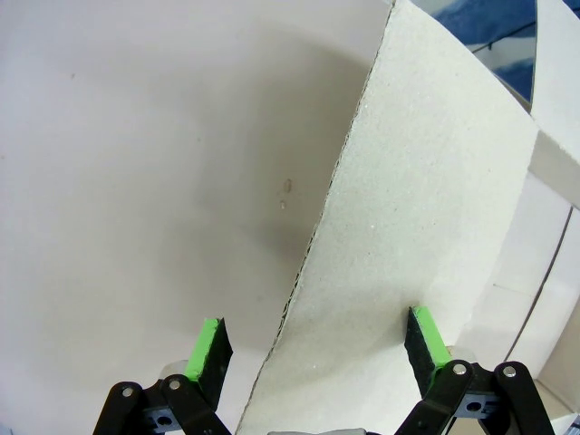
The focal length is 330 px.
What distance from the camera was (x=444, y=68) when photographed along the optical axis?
109 millimetres

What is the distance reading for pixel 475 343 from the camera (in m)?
0.309

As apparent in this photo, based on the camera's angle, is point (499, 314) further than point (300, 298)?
Yes

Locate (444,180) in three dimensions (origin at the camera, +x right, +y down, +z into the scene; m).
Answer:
(0.065, -0.018, 0.128)

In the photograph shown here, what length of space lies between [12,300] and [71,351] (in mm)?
77

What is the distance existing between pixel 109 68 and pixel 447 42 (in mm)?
221

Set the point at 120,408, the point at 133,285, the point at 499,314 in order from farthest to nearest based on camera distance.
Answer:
the point at 499,314
the point at 133,285
the point at 120,408

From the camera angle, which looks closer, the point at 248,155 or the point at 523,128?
the point at 523,128

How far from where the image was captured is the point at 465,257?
0.143 m

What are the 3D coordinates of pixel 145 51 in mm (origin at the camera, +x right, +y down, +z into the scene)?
(-105, -124, 201)

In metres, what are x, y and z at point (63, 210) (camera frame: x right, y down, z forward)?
(-0.179, -0.009, 0.218)

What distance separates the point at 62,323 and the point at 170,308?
0.112 meters

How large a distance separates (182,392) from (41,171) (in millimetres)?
225

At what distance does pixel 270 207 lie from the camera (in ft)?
0.794

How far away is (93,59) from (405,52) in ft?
0.719

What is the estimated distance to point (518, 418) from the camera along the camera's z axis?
0.217 feet

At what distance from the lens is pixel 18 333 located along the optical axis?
23.3 cm

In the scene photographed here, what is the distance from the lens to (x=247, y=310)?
25.9 cm

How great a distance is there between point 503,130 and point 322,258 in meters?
0.110

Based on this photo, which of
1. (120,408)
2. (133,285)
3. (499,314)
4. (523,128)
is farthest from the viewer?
(499,314)

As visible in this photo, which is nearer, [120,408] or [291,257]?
[120,408]

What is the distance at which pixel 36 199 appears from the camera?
21.1 cm

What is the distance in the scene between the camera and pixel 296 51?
0.713 ft
